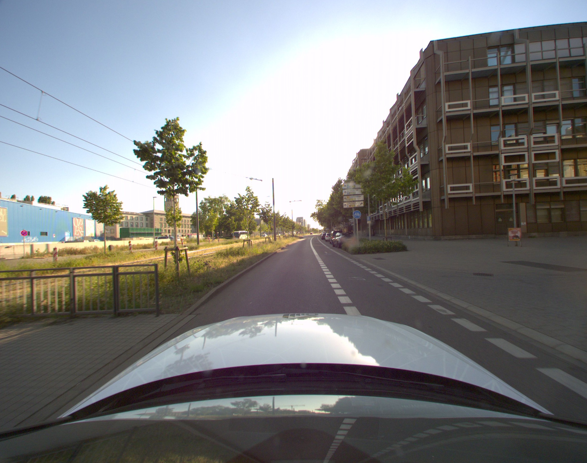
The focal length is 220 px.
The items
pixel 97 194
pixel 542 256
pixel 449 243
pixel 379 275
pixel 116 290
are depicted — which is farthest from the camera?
pixel 449 243

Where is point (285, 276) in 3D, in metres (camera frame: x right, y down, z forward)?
(-0.42, 1.57, 7.62)

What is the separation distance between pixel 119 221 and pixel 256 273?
16.4 m

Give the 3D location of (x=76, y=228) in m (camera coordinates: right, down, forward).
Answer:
(-52.49, -0.31, 52.15)

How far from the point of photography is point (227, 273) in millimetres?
7385

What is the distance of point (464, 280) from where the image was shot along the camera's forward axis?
6.26 meters

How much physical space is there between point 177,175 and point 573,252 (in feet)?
58.9

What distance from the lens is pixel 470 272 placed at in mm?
7393

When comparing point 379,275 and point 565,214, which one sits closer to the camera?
point 379,275

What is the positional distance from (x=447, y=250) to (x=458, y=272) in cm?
782

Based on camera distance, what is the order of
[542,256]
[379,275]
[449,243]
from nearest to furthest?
[379,275] → [542,256] → [449,243]

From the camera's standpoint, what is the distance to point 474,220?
22.4m

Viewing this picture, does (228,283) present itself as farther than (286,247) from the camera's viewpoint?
No

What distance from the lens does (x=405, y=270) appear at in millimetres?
8220

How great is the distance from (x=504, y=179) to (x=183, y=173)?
90.9 ft

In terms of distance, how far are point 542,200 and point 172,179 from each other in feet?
105

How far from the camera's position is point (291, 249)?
21044mm

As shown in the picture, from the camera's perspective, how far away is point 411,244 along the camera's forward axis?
68.2 feet

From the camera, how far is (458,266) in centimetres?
861

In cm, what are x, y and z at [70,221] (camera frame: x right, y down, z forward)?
(-5177, -189, 5001)

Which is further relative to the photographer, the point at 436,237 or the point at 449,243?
the point at 436,237

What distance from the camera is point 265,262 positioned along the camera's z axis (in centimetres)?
1152

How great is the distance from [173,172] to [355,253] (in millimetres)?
12659
